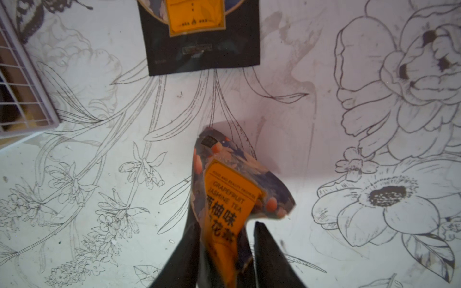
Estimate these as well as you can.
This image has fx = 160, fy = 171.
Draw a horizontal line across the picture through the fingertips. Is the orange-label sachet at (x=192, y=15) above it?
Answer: Yep
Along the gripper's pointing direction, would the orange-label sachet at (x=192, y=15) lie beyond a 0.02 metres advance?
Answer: Yep
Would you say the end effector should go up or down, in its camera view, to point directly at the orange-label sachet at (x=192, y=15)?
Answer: Up
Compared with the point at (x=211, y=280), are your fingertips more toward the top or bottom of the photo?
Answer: Top
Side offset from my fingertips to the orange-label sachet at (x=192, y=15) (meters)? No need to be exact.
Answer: Left 0.02 metres
